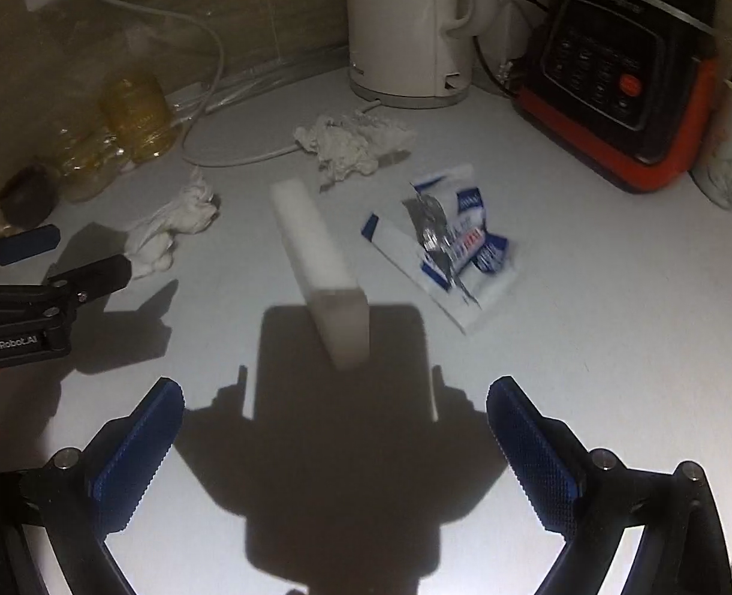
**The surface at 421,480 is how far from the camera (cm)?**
From the lens, the surface at 421,480 is about 16.6 cm away.

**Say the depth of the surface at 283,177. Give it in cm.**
The z-distance from the camera to the surface at 283,177 is 29.9 cm.

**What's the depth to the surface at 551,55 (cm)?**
The z-distance from the camera to the surface at 551,55 is 27.5 cm.

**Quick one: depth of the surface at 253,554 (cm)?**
The estimated depth of the surface at 253,554 from the camera is 14.4 cm.

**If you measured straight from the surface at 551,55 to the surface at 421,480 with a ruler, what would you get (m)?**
The surface at 551,55 and the surface at 421,480 sit about 0.379 m from each other.

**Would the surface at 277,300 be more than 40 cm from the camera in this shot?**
nope

